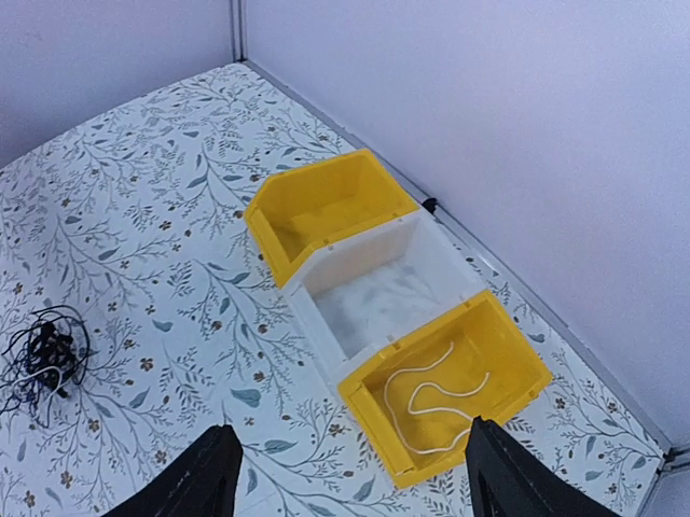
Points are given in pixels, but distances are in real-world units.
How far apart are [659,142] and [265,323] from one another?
1.503 ft

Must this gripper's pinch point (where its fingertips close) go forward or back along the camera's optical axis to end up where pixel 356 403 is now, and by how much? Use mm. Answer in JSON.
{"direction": "forward", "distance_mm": 233}

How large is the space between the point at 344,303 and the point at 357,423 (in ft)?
0.457

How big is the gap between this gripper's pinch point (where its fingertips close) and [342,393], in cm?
25.3

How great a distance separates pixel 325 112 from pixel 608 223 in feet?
1.741

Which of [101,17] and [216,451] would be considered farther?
[101,17]

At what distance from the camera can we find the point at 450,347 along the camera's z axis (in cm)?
40.1

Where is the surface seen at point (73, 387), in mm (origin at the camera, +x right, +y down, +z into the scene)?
(-311, 150, 321)

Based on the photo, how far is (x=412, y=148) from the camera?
1.790ft

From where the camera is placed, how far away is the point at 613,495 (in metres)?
0.301

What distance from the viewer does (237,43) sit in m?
0.764

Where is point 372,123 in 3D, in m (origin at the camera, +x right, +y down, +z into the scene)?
(0.043, -0.222, 0.586)

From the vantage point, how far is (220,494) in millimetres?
83

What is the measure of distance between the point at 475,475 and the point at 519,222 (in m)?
0.422

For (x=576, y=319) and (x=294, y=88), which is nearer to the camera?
(x=576, y=319)

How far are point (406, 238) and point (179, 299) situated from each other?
28.2 cm

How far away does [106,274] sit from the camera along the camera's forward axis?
410mm

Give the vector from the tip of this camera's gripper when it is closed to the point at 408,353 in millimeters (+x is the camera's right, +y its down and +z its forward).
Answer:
(59, 43, 255)

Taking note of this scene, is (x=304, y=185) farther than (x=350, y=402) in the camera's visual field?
Yes

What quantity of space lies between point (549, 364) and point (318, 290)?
305mm

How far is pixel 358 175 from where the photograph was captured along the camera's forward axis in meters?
0.492

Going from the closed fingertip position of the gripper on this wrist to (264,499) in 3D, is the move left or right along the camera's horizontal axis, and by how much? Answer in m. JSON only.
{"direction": "left", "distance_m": 0.080}

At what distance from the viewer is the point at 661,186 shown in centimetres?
27.1

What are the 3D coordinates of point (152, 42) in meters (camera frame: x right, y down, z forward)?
(-0.423, -0.466, 0.631)

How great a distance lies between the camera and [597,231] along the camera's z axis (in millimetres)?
357

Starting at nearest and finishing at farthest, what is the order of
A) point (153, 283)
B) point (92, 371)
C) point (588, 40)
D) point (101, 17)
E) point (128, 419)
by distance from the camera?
point (588, 40) < point (128, 419) < point (92, 371) < point (153, 283) < point (101, 17)

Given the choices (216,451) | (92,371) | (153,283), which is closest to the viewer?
(216,451)
